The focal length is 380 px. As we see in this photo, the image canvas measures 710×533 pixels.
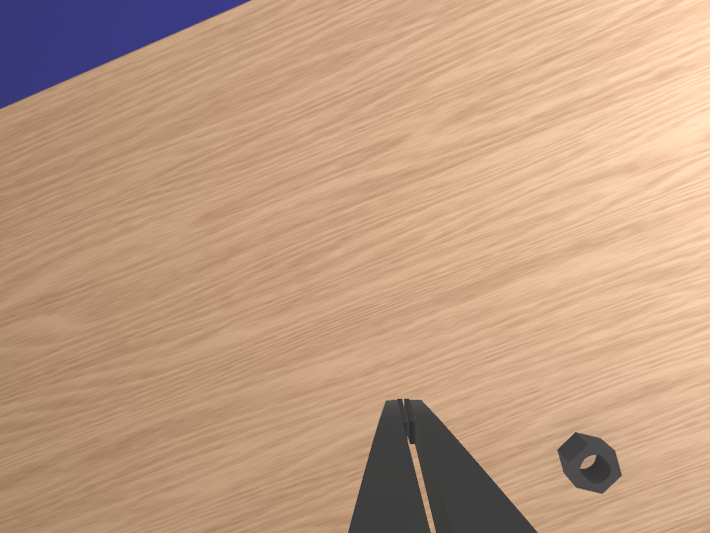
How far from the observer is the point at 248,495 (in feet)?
1.145

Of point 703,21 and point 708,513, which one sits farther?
point 708,513

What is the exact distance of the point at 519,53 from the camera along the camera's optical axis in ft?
1.035

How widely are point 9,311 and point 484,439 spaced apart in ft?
1.435

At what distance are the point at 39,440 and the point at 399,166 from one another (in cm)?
40.7

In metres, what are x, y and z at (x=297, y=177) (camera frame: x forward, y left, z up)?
(0.328, 0.049, 0.076)

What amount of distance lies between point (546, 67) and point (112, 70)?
36.2 cm

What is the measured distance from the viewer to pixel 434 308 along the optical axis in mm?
332

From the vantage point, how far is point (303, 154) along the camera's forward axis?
1.070ft

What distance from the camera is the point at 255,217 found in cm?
33.1

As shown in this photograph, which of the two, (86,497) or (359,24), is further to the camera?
(86,497)

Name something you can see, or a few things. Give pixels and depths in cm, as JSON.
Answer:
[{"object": "nut", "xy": [596, 472], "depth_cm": 33.0}]

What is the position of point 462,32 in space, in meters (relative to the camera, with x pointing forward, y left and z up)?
(0.315, -0.089, 0.192)

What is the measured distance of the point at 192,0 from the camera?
1051 millimetres

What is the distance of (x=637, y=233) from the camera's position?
32.3 centimetres

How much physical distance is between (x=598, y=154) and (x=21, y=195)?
49.4cm

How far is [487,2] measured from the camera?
1.028ft
